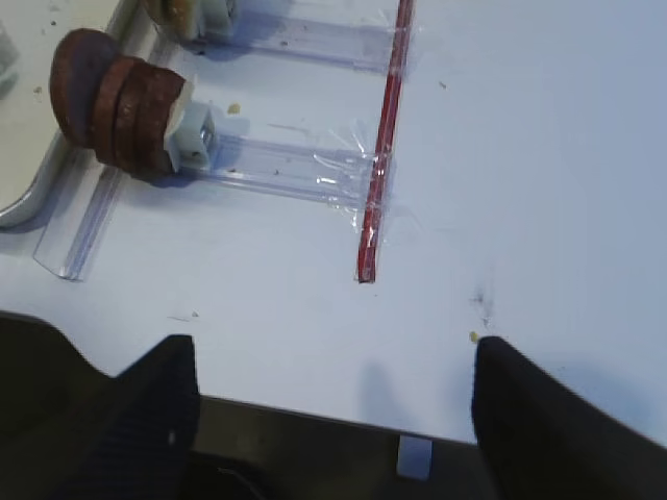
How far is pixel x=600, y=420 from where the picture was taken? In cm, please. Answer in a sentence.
It's roughly 8.2 cm from the lens.
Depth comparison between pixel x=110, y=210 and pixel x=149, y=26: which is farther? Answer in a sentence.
It's pixel x=149, y=26.
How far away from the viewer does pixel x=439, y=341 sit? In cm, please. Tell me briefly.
Somewhere near 28.3 cm.
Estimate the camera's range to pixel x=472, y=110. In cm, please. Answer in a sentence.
I'd say 34.9 cm.
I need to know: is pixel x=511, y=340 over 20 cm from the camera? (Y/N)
Y
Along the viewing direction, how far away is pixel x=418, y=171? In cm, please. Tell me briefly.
32.8 cm from the camera.
